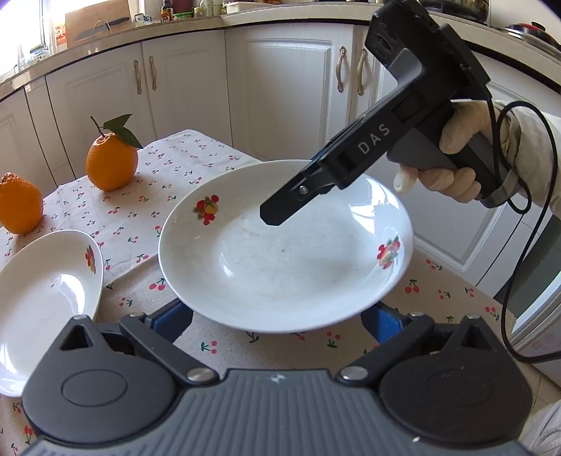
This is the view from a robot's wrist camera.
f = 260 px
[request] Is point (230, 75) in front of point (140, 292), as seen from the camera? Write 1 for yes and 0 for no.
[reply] 0
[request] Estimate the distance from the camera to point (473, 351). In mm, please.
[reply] 57
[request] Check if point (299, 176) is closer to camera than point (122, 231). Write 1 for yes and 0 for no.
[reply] 1
